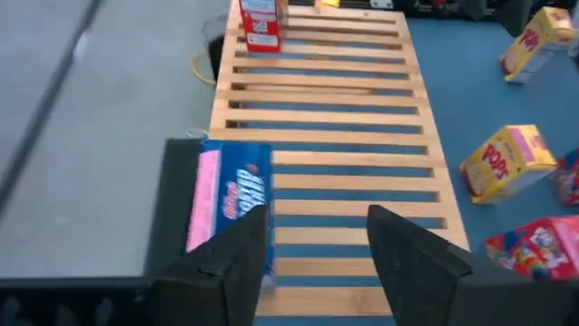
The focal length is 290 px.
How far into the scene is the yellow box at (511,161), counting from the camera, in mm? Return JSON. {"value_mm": 397}
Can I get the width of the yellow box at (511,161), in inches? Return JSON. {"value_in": 3.2}
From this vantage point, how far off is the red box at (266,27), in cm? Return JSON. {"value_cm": 33.6}
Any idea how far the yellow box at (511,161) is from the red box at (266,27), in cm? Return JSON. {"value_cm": 36.9}
